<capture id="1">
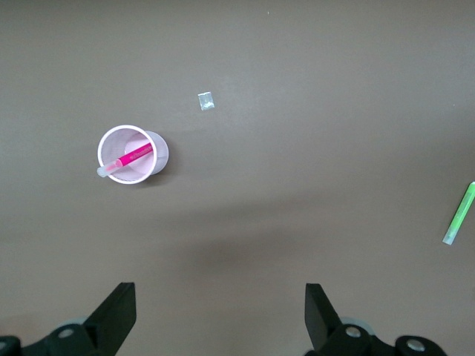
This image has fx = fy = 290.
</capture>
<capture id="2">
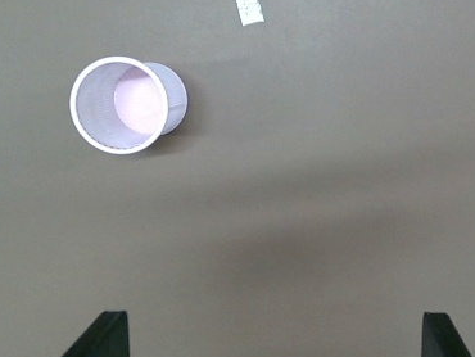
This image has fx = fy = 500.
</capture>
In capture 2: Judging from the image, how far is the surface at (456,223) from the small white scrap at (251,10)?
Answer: 33.5 cm.
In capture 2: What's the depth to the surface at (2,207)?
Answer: 60.9 cm.
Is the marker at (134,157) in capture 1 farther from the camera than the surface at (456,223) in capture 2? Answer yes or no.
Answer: No.
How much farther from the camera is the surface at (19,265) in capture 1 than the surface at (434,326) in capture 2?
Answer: 41.2 cm.
